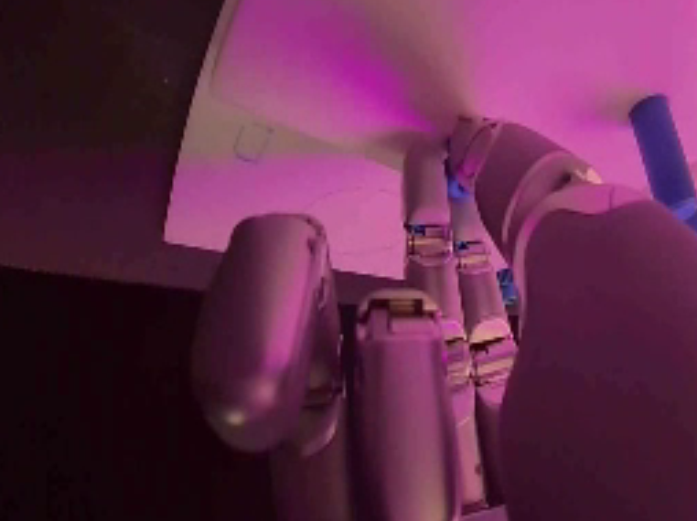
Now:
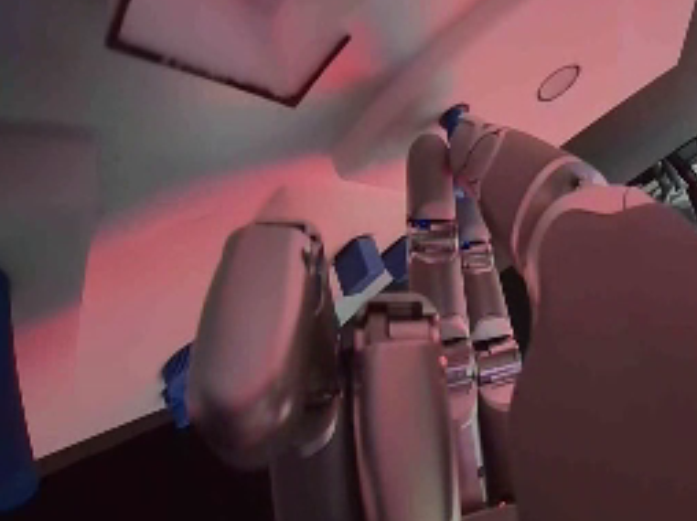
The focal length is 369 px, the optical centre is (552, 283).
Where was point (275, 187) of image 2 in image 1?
out of view
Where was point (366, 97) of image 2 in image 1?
out of view
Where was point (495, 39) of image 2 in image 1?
out of view
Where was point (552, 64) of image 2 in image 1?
out of view
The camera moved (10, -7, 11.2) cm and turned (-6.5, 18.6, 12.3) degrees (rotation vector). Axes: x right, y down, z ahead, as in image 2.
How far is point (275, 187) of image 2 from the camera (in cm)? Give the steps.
In image 1: out of view, so can't triangulate
Depth: about 10.3 cm
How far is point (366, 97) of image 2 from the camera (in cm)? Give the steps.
In image 1: out of view, so can't triangulate
Depth: about 9.9 cm
